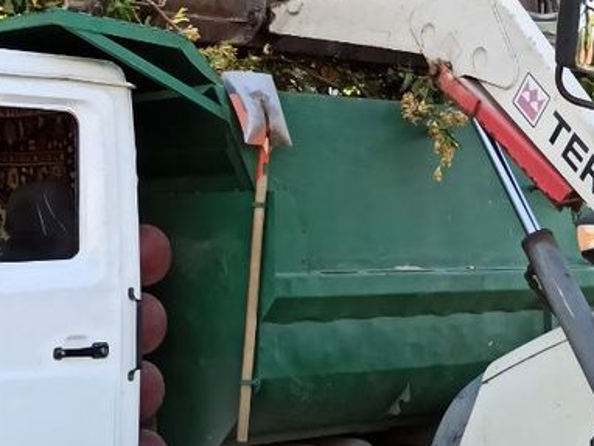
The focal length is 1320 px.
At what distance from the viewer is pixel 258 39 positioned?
226 inches

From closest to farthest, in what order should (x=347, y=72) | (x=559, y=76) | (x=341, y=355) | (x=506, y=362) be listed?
(x=559, y=76) < (x=506, y=362) < (x=341, y=355) < (x=347, y=72)

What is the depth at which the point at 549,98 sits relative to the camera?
442 cm

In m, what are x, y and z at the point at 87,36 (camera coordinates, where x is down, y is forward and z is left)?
(-0.61, 4.29, 0.68)

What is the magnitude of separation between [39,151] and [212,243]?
767 millimetres

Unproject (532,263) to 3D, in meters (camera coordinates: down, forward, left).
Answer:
(0.12, 4.00, -0.71)

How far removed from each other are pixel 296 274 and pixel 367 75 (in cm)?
152

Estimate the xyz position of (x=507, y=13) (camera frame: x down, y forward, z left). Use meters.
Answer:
(-0.74, 4.60, -0.74)

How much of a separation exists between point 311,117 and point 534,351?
1357 millimetres

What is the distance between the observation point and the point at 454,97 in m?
4.77

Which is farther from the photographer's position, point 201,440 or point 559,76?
point 201,440

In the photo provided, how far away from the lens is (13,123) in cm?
436

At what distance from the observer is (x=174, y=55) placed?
456 centimetres

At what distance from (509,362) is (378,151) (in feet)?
4.03

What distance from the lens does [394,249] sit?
16.6ft

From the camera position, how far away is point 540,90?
14.6 ft

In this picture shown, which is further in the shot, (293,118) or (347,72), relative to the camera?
(347,72)

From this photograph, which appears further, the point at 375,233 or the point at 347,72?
the point at 347,72

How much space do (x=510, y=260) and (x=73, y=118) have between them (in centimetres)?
202

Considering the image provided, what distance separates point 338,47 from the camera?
18.9 ft

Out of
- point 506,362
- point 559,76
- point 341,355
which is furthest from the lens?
point 341,355

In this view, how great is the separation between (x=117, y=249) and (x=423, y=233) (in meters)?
1.37

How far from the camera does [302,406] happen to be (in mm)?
4896
